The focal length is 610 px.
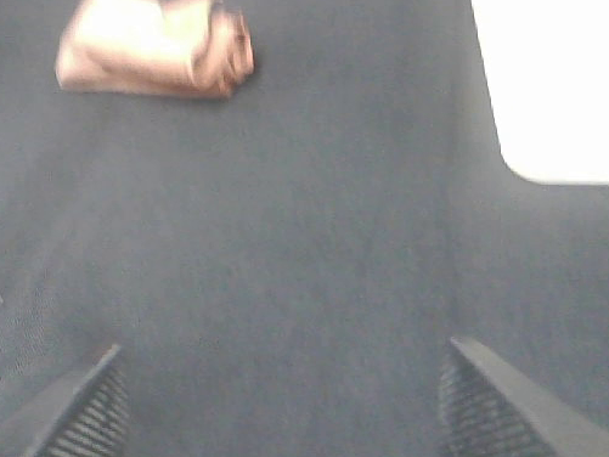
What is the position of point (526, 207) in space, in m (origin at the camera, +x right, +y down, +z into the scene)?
(0.170, -0.016, 0.477)

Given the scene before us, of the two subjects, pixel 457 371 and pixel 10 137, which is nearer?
pixel 457 371

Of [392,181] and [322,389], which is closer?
[322,389]

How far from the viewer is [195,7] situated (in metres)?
0.576

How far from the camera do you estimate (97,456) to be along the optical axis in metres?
0.101

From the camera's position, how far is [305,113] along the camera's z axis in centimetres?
55.0

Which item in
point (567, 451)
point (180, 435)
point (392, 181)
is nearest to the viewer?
point (567, 451)

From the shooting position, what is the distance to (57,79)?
589 mm

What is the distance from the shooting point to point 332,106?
0.554 m

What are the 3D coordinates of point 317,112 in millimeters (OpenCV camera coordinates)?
(12, -105, 551)

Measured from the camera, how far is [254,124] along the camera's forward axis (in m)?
0.544

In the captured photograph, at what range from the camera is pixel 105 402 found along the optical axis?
4.07 inches

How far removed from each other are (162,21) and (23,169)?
0.609ft

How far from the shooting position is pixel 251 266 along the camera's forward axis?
45.2 centimetres

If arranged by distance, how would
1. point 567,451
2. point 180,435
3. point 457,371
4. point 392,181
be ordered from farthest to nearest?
point 392,181, point 180,435, point 457,371, point 567,451

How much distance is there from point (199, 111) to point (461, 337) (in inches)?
12.10

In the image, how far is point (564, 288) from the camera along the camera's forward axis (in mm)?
433

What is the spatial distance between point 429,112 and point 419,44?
96mm

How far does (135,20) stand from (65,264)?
0.804 ft

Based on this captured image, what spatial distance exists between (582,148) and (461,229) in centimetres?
12.8

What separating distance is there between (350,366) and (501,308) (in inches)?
4.44

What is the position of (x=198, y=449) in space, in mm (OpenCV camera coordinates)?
(-65, 135, 371)

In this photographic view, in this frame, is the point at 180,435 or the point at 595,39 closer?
the point at 180,435
